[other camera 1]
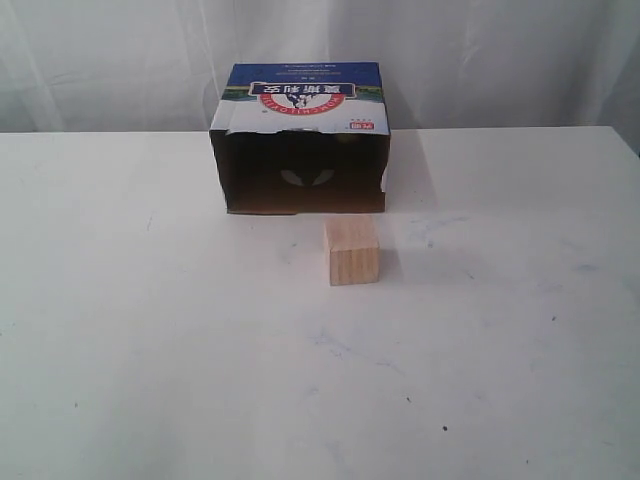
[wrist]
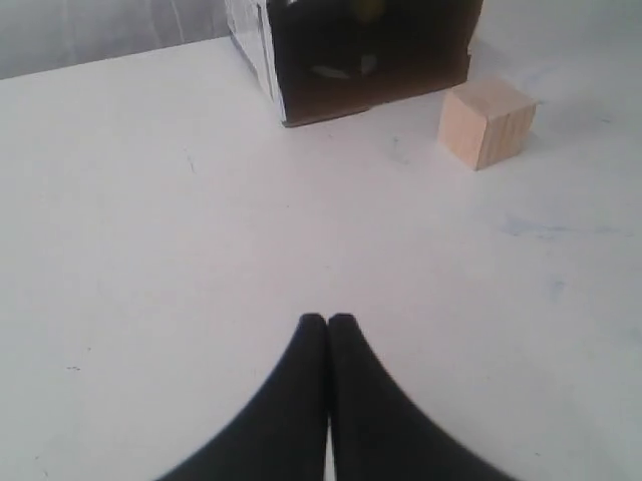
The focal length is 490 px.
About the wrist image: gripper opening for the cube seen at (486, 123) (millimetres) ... 89
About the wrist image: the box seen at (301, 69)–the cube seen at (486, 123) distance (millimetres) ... 197
